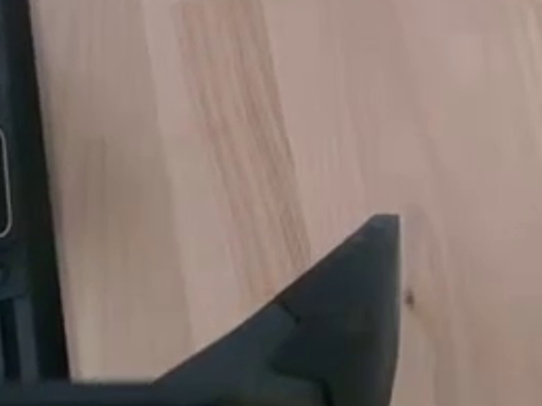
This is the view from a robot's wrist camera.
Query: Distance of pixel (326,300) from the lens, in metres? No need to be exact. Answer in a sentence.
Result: The range from the camera to pixel (326,300) is 0.08 metres.
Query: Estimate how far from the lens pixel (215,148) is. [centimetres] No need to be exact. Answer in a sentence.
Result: In camera coordinates, pixel (215,148) has a depth of 25 centimetres.
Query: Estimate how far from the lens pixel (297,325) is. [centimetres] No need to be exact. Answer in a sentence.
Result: Along the camera's viewing axis, pixel (297,325) is 7 centimetres out.
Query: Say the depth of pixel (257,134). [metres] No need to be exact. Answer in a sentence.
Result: The range from the camera to pixel (257,134) is 0.25 metres.
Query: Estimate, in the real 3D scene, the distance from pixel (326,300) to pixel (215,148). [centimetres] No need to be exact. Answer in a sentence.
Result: Pixel (326,300) and pixel (215,148) are 18 centimetres apart.
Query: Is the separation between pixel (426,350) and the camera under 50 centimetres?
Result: yes
